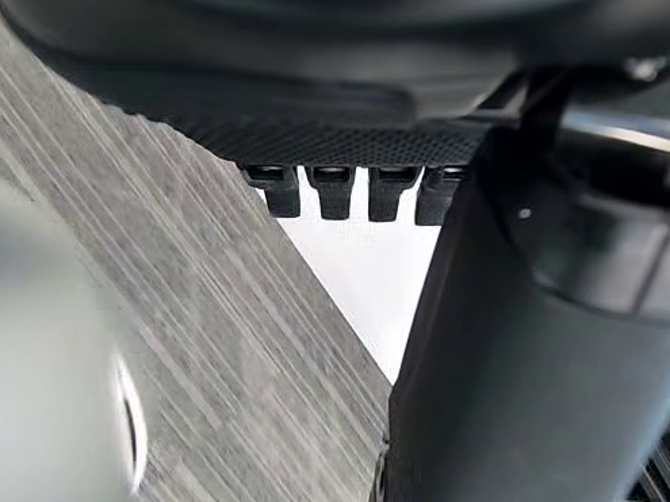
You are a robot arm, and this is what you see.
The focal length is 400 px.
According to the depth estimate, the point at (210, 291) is 61.2 centimetres from the camera.
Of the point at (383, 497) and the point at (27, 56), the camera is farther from the point at (27, 56).
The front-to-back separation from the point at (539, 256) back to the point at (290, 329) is 60.9 centimetres.
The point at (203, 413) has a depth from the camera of 55.5 centimetres.
